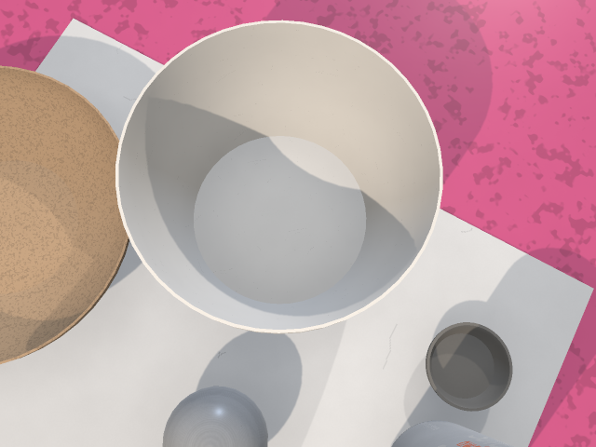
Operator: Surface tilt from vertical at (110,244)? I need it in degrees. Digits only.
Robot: 52
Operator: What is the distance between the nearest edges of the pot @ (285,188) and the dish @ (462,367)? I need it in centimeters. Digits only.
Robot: 5.4
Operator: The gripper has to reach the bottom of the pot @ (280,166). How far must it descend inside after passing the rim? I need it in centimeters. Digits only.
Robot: 10.1
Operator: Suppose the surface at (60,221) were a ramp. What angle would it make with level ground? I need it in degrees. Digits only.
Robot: 0
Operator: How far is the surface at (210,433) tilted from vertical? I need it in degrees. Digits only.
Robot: 77
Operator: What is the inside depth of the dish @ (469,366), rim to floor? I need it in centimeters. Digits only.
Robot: 1.3
